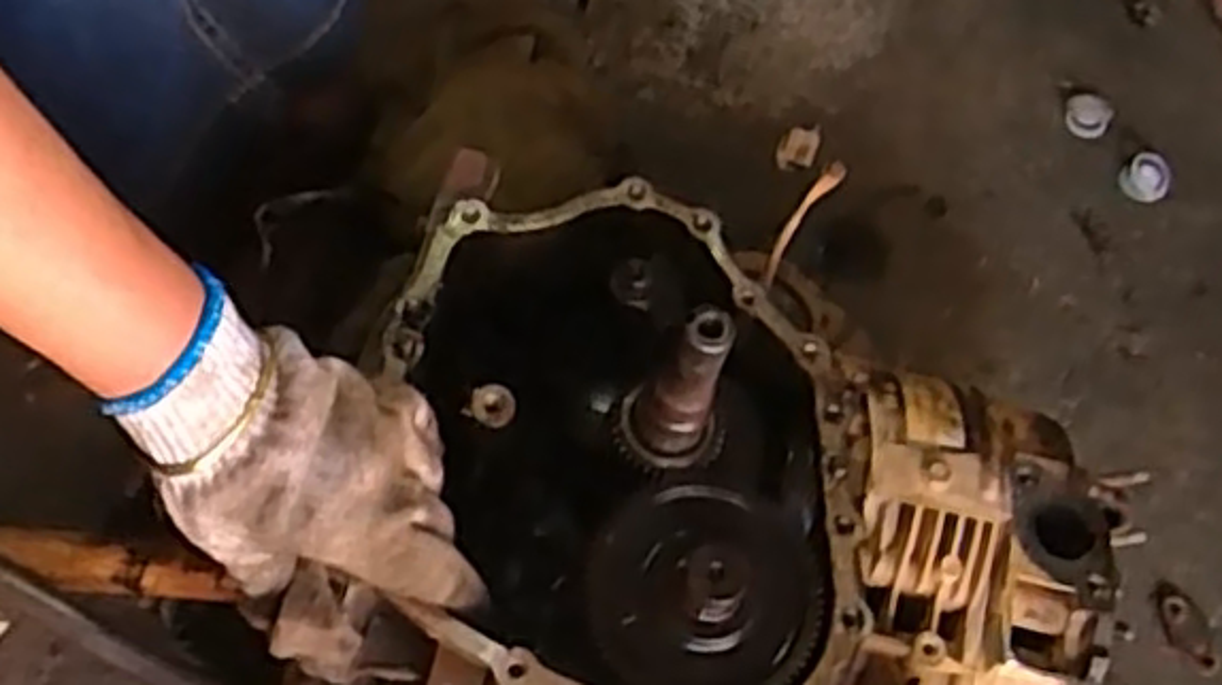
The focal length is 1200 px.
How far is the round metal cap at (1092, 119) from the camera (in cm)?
80.5
